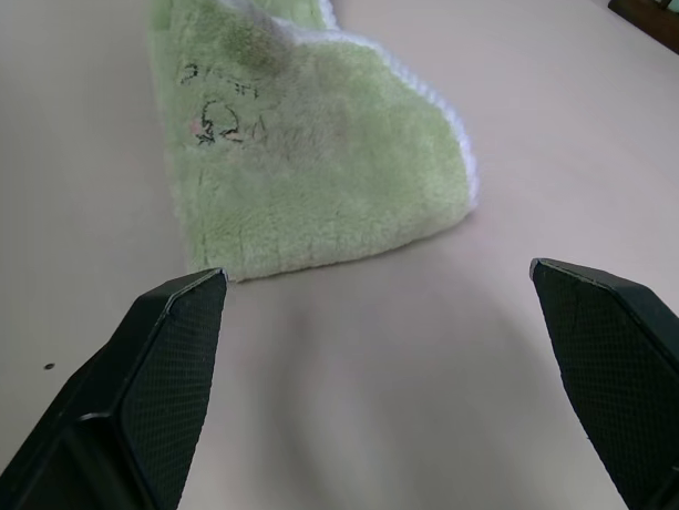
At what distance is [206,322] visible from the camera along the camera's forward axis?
0.292 feet

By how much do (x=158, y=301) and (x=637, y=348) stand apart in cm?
7.7

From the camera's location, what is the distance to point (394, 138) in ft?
0.600

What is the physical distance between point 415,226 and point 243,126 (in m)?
0.079

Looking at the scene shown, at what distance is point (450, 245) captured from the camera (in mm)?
182

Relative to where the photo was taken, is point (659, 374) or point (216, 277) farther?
point (216, 277)

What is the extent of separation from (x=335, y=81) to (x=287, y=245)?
7.6 cm

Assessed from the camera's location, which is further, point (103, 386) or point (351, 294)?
point (351, 294)

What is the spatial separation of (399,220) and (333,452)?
0.290 feet

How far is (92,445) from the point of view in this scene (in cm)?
5.6

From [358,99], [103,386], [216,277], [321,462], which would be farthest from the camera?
[358,99]

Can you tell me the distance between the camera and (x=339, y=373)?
0.476 feet

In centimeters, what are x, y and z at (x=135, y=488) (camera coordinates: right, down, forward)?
(-2.9, 3.3, 6.1)

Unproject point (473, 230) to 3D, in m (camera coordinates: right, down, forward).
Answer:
(0.058, -0.011, 0.189)

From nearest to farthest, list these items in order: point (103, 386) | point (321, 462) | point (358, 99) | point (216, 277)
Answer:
1. point (103, 386)
2. point (216, 277)
3. point (321, 462)
4. point (358, 99)

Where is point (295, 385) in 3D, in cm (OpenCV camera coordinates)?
(-1.4, 4.2, 14.0)

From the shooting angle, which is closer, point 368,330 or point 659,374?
point 659,374

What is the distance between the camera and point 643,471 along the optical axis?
0.066 m

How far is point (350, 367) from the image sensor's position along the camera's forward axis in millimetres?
147

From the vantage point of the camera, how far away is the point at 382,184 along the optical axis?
6.92 inches

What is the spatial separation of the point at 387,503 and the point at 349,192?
0.353 feet

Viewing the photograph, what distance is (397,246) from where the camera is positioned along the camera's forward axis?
0.175 meters

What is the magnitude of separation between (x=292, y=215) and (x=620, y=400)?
4.66 inches
